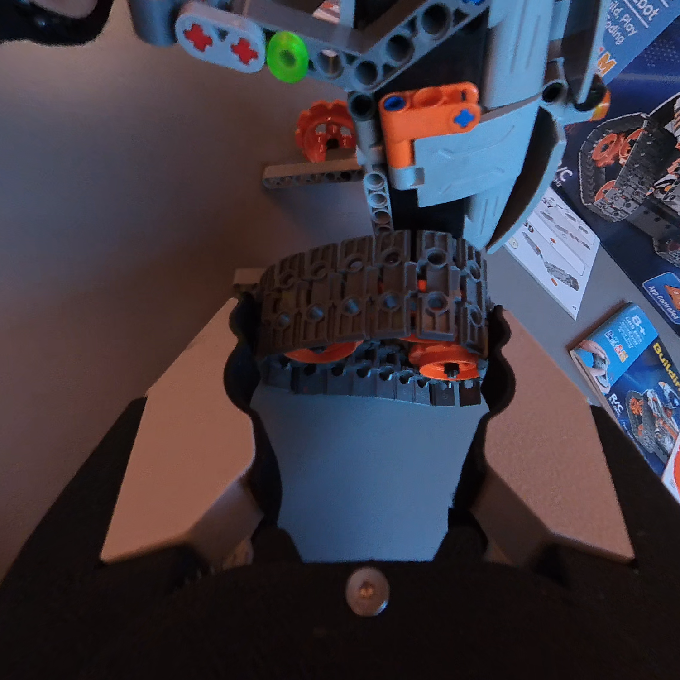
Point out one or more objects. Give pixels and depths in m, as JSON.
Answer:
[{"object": "loose orange gear", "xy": [324, 134], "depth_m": 0.174}, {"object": "grey beam", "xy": [310, 176], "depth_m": 0.182}]

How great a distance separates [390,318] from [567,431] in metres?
0.052

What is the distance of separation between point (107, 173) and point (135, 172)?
0.034 feet

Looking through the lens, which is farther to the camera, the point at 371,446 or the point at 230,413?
the point at 371,446

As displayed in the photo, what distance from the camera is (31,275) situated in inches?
5.46

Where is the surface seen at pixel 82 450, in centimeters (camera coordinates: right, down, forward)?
(-8.0, 3.5, 12.5)

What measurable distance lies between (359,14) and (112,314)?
4.92 inches

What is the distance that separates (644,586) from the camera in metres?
0.050

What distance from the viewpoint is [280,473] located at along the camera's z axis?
14.4cm

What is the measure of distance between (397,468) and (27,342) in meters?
0.144

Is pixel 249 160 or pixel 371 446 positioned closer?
pixel 371 446

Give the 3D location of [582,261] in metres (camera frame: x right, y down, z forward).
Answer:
(0.213, -0.067, 0.297)

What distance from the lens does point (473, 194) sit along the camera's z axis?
107mm

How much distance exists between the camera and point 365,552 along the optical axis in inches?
5.66

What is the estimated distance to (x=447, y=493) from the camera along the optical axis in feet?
0.548

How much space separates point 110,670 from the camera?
0.152ft

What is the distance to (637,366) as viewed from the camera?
0.866ft

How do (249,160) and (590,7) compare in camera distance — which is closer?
(590,7)
